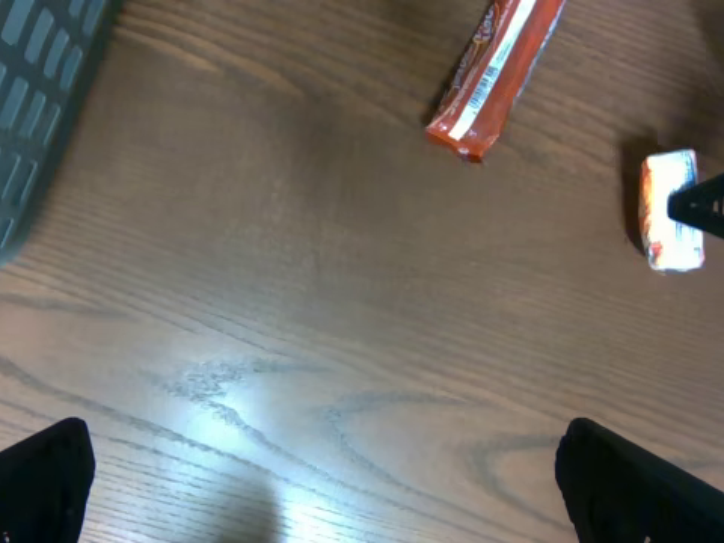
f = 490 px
I need the actual distance from point [720, 236] to point [457, 216], not the on-screen one. (Unit: cm) A rough figure will do.
15 centimetres
From where the camera is, is point [720, 236] the more distant one compared to point [457, 216]? Answer yes or no.
no
Please compute the straight-line distance between point [100, 518] and point [430, 374]. (Unit: cm) A rough figure will do.
26 centimetres
Camera-to-point [254, 512] range, in cm? A rough figure will do.
35 centimetres
Along the viewing direction, how far away is point [100, 518], in cm? A rough figure will do.
33 centimetres
Point [254, 512] from point [287, 379], distance, in cm? A rough figure will do.
10 centimetres
